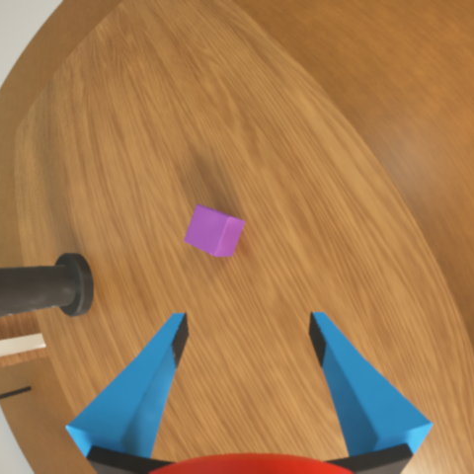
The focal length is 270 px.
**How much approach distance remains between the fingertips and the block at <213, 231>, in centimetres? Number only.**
8.2

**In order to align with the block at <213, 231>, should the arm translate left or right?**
left

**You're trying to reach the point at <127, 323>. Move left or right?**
left

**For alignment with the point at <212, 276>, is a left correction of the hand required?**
Yes.

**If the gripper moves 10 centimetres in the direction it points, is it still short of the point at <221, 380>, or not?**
No.

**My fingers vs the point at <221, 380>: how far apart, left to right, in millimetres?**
left by 27

